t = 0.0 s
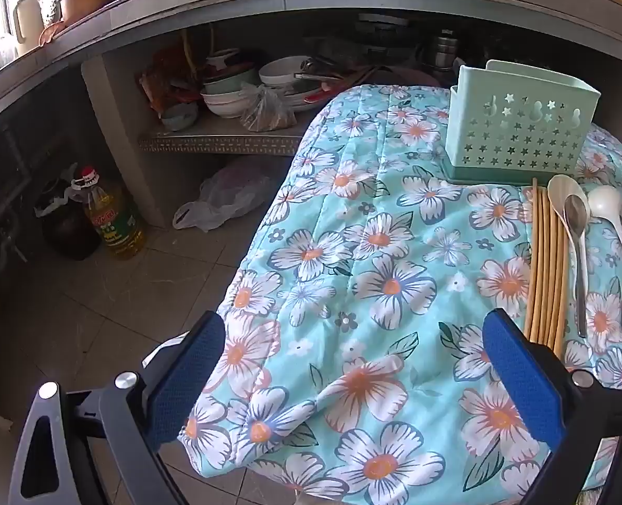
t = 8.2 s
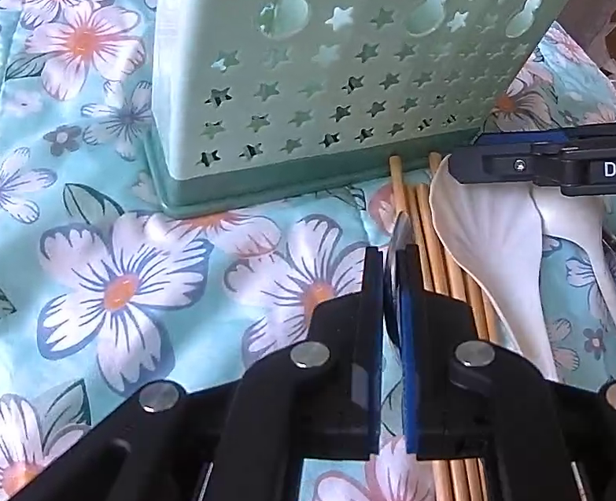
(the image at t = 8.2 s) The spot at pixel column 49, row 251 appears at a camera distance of 17.2 cm.
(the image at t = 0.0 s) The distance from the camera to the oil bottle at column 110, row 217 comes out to 89.3 cm.
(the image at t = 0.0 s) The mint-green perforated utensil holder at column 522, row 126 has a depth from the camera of 27.8 cm.
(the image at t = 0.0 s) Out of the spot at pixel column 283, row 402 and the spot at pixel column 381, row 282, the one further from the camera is the spot at pixel column 381, row 282.
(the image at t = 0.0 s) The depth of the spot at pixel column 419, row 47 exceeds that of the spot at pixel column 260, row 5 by 33.2 cm.
